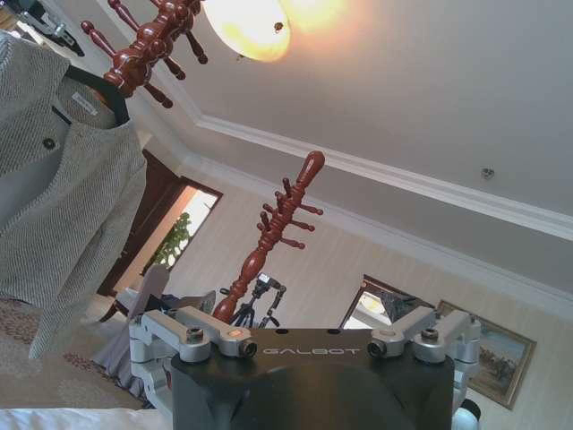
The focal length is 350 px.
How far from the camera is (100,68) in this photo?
410.0cm

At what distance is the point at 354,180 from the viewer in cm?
332.9

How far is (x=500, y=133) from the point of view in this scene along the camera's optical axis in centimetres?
206.7

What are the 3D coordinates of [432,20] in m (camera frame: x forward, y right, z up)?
(1.699, 0.735, 0.966)

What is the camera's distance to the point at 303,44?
7.568 feet

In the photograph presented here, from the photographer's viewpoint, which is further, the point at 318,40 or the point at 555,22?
the point at 318,40

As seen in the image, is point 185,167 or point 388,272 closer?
point 388,272

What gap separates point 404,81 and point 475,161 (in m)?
0.79

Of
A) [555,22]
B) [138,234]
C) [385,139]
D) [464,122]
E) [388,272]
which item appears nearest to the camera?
[555,22]

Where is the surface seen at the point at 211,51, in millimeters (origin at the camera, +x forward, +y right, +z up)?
(2960, -598, 1410)

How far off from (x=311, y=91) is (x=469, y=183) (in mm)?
1391

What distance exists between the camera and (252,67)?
9.362 feet

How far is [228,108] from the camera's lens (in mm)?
3761

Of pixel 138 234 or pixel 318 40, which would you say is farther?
pixel 138 234

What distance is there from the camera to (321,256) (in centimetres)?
403.5

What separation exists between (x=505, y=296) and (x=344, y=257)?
1569 millimetres

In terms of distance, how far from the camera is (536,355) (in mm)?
2918

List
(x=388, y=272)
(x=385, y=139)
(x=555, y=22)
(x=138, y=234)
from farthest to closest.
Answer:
(x=138, y=234) > (x=388, y=272) > (x=385, y=139) > (x=555, y=22)

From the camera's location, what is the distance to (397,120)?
2.46 meters

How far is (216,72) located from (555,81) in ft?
8.43

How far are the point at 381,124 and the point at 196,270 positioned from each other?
3022 millimetres

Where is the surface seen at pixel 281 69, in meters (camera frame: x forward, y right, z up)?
(2.671, -0.006, 1.133)

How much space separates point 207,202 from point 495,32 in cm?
415.2
